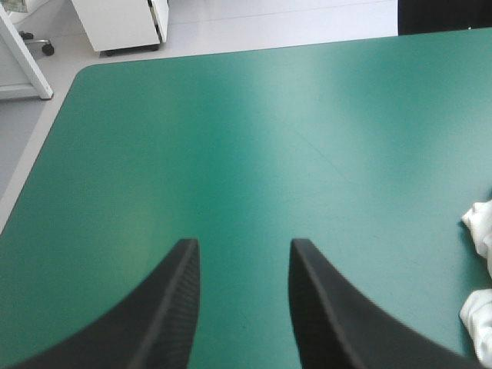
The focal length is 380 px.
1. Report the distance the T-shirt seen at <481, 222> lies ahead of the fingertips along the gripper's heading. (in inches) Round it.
I'd say 10 inches.
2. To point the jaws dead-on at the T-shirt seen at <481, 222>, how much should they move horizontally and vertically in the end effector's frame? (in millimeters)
It's 257 millimeters right and 132 millimeters down.
